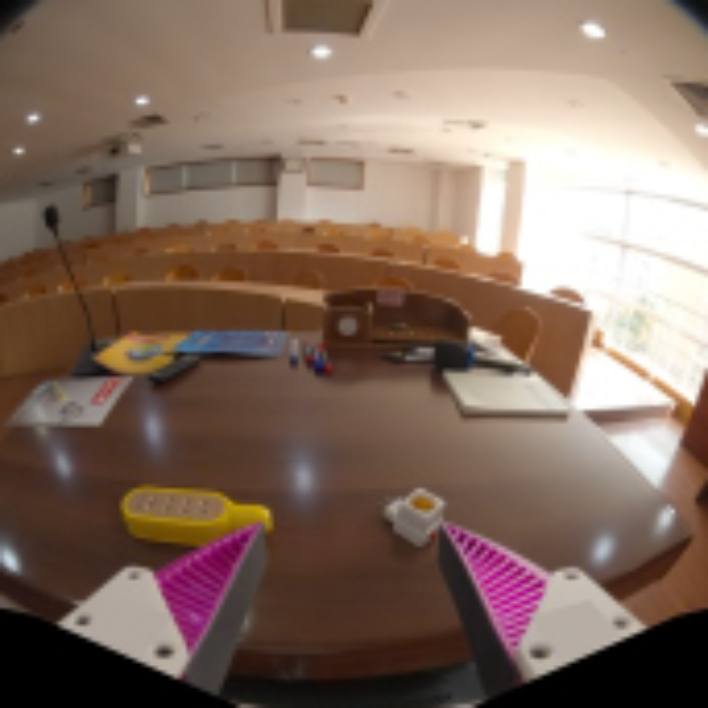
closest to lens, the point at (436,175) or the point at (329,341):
the point at (329,341)
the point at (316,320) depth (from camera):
2.18 metres
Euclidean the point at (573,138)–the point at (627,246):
1.97 metres
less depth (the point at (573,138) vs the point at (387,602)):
the point at (387,602)
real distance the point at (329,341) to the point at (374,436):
0.42 metres
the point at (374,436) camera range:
0.57 metres
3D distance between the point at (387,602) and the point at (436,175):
8.13 metres
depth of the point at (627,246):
3.74 metres
